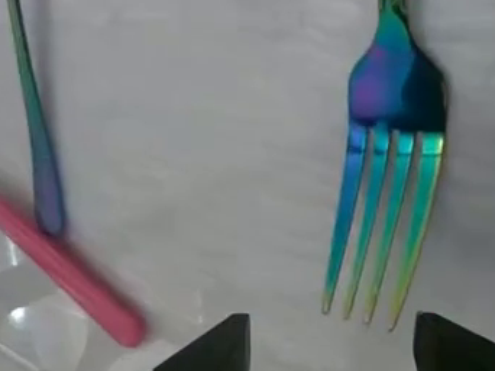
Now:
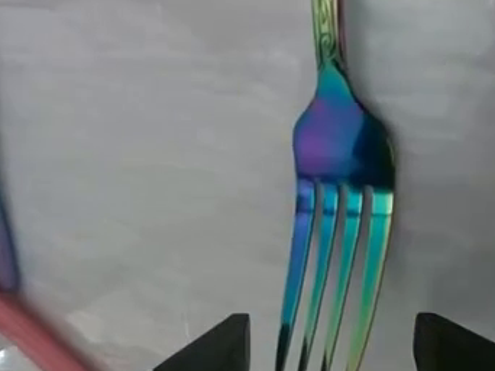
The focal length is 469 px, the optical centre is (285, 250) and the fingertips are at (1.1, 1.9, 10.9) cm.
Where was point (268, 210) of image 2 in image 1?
[320, 157]
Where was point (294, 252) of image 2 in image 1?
[343, 196]
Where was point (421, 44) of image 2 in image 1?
out of view
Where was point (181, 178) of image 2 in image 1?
[233, 125]
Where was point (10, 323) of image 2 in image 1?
[57, 265]
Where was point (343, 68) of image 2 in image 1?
[404, 13]
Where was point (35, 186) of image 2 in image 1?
[84, 129]
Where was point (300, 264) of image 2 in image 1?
[349, 207]
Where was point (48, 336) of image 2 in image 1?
[93, 279]
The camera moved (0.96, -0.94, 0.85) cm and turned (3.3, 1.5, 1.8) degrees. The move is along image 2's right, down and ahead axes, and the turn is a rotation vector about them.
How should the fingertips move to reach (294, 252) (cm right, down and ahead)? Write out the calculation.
In image 1: (343, 196)
Lens distortion: small
Without the rotation = (343, 196) rotated by (-3.3, -1.5, -1.8) degrees = (329, 222)
Shift in x = 329 − 294 = 35 px
Pixels from centre = 329 − 285 = 44 px
Depth = (focal length × move right − pixels from centre × move ahead) ÷ shift = (469 × 0.96 − 44 × 0.85) ÷ 35 = (450.24 − 37.4) ÷ 35 = 412.84 ÷ 35 = 11.8 cm
Right of the camera = (x − centre x) × depth ÷ focal length = (294 − 285) × 11.8 ÷ 469 = 0.2 cm
Down from the camera = (y − centre y) × depth ÷ focal length = (252 − 250) × 11.8 ÷ 469 = 0.1 cm
Offset = (right, down, depth) − fingertips = (0.2, 0.1, 11.8) − (1.1, 1.9, 10.9) = (-0.9, -1.8, 0.9) cm
Would closing now pinch that exact spot? maybe
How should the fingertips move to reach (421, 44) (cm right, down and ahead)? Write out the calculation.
In image 1: out of view, so can't triangulate
Estimated depth ≈ 9.5 cm
Right of the camera = (x − centre x) × depth ÷ focal length = (421 − 285) × 9.5 ÷ 469 = 2.8 cm
Down from the camera = (y − centre y) × depth ÷ focal length = (44 − 250) × 9.5 ÷ 469 = -4.2 cm
Offset = (right, down, depth) − fingertips = (2.8, -4.2, 9.5) − (1.1, 1.9, 10.9) = (1.7, -6.1, -1.4) cm
Would closing now pinch that exact spot? no
